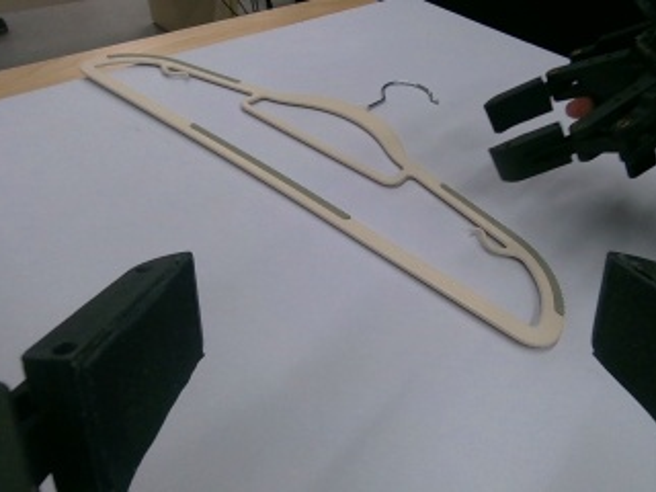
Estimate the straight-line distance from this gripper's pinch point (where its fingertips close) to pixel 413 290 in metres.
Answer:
0.137

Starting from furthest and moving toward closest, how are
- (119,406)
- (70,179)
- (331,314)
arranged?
(70,179)
(331,314)
(119,406)

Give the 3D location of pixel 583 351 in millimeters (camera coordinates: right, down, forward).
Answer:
(132, 55, 222)

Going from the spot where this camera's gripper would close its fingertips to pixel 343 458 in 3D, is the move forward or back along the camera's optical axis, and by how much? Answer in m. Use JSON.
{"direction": "forward", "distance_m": 0.069}

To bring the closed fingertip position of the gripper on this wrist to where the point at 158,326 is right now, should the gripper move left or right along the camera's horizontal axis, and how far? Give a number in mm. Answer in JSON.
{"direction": "left", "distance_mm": 45}

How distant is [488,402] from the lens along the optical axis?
20.1 cm

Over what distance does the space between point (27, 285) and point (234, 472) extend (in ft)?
0.480

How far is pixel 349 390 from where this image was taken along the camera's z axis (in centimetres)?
20.3

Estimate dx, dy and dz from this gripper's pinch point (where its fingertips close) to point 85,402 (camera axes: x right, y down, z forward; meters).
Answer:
(-0.048, 0.014, -0.051)

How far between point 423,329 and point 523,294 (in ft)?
0.221

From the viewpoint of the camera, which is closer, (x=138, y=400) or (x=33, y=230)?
(x=138, y=400)

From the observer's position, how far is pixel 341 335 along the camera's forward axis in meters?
0.223

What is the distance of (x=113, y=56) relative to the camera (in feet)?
1.316

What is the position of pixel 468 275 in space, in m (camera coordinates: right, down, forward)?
(0.082, 0.017, 0.255)

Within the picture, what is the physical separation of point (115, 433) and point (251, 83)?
0.375 meters

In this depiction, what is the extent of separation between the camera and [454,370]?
0.212m

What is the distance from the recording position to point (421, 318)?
0.762 feet

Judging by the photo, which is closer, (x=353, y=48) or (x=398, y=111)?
(x=398, y=111)

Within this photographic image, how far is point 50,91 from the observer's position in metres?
0.366

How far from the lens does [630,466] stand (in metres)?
0.183

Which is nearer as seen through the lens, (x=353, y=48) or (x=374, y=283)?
(x=374, y=283)

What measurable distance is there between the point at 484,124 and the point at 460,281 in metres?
0.187

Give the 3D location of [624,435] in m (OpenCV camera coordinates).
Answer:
(0.134, 0.086, 0.193)

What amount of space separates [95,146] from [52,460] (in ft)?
0.988

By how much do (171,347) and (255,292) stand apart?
155 millimetres

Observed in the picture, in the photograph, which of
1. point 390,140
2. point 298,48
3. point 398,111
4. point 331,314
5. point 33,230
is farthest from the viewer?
point 298,48

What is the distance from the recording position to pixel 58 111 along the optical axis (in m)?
0.345
